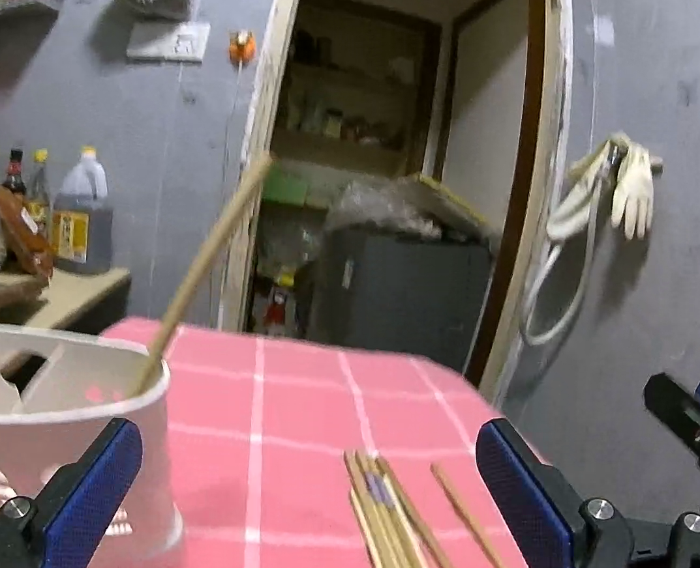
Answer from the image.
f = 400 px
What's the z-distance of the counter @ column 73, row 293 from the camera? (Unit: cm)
55.1cm
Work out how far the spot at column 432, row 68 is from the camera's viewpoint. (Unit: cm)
194.1cm
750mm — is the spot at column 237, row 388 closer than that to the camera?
yep
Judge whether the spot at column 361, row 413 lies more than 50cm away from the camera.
nope
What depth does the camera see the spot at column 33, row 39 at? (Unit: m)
0.569m
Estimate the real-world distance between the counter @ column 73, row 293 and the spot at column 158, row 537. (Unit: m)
0.541m
